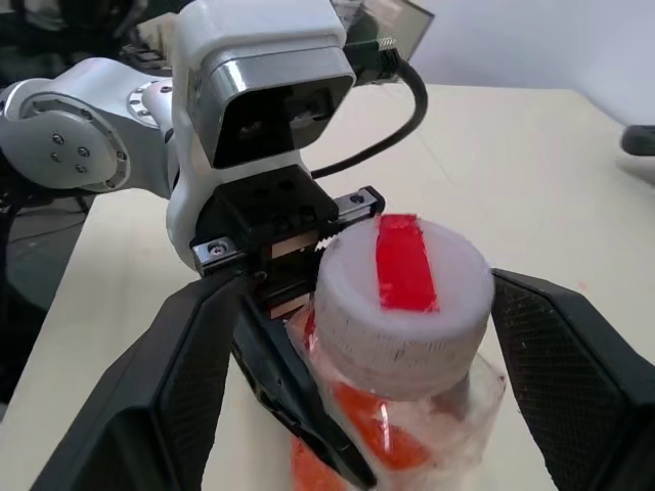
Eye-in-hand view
Q1. Which one's further back, the cap at (402, 298) or the point at (44, 427)?
A1. point at (44, 427)

Q2. I'd like to know which is nearer the camera: the point at (221, 251) or the point at (22, 155).
A2. point at (221, 251)

Q3. Checking: how far is the point at (526, 335) from my camera right now? I need it in centimeters. Number only.
A3. 8

